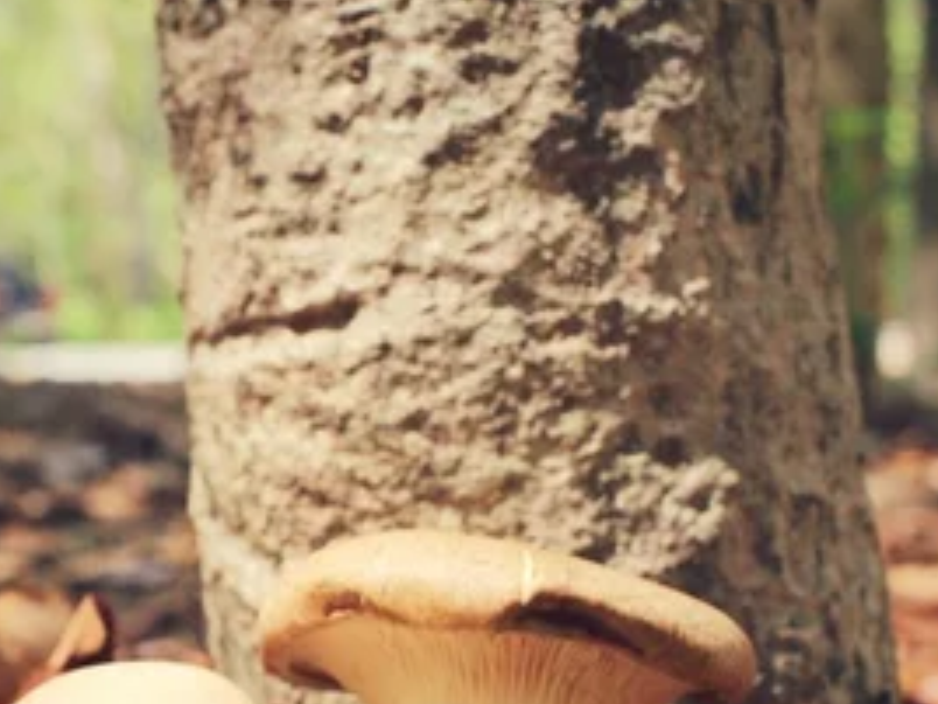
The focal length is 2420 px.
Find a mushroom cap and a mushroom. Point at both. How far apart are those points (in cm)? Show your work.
Mushroom cap: at (498, 604), depth ≈ 33.6 cm
Mushroom: at (519, 677), depth ≈ 35.8 cm
Offset across the image ≈ 1.3 cm
Depth offset = 35.8 - 33.6 = 2.2 cm
Distance = √(offset across the image² + depth offset²) = √(1.3² + 2.2²) = 2.6 cm
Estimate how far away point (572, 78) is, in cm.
38.1
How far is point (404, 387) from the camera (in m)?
0.39
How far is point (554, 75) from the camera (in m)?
0.38
